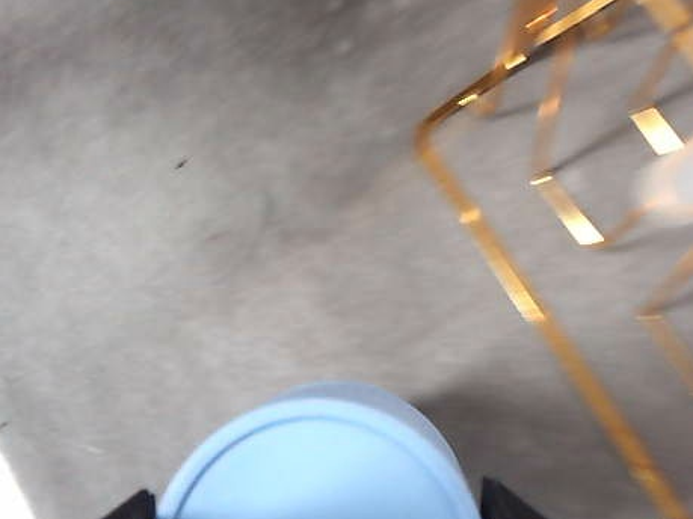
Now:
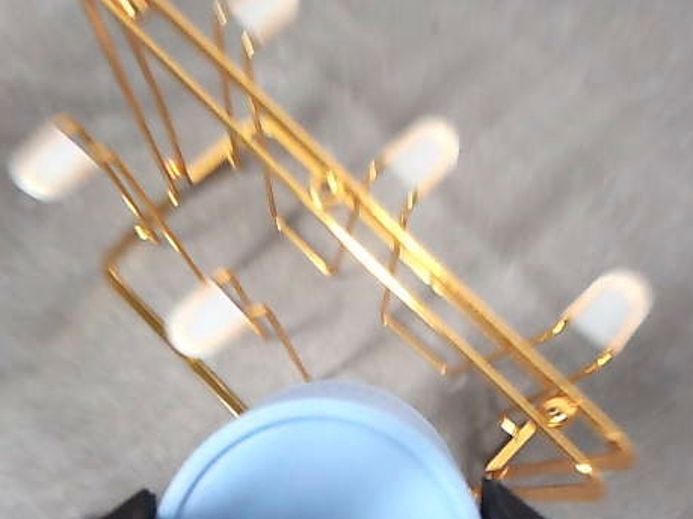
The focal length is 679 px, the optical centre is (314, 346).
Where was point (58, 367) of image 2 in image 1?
[348, 238]
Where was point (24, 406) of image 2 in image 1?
[307, 274]
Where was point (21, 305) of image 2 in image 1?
[319, 163]
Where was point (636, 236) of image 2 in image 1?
out of view
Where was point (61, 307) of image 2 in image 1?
[361, 171]
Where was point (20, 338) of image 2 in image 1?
[312, 199]
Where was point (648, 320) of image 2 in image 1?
out of view
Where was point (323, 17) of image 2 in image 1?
out of view
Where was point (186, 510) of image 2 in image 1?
moved
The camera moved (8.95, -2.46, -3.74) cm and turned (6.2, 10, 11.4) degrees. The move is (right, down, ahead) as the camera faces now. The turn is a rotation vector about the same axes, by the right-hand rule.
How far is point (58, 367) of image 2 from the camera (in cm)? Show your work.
Match in image 1: (348, 238)
Lens distortion: small
With the camera's turn undone = (348, 238) rotated by (-6.2, -10, -11.4) degrees = (215, 319)
Shift in x = 215 - 58 = 157 px
Pixels from centre = 215 - 314 = -99 px
Depth = (focal length · move right - pixels from centre · move ahead) / shift = (679 · 8.95 - (-99) · (-3.74)) / 157 = (6077.05 - 370.26) / 157 = 5706.79 / 157 = 36.3 cm
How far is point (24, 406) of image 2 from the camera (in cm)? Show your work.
Match in image 1: (307, 274)
Lens distortion: small
With the camera's turn undone = (307, 274) rotated by (-6.2, -10, -11.4) degrees = (181, 362)
Shift in x = 181 - 24 = 157 px
Pixels from centre = 181 - 314 = -133 px
Depth = (focal length · move right - pixels from centre · move ahead) / shift = (679 · 8.95 - (-133) · (-3.74)) / 157 = (6077.05 - 497.42) / 157 = 5579.63 / 157 = 35.5 cm
